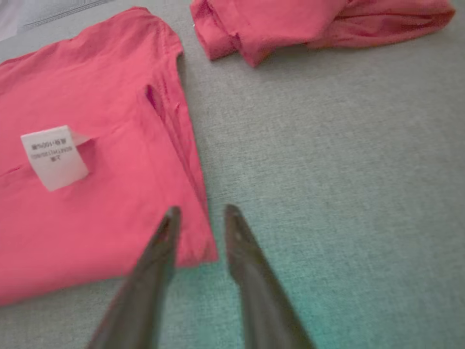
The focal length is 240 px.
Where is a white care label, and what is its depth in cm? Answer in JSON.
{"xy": [55, 159], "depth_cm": 12.4}
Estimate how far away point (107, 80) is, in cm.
18.1
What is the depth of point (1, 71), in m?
0.211
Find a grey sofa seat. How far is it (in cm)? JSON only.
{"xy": [352, 139], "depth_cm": 13.8}
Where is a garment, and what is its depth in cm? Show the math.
Pixel: (251, 27)
Endpoints: (196, 33), (429, 33)
Size in the image = 429 - 196 = 233 px
True size ≈ 17.6 cm
Depth = focal length · true size / size in the image = 240 · 17.6 / 233 = 18.1 cm
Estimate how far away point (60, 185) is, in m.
0.135
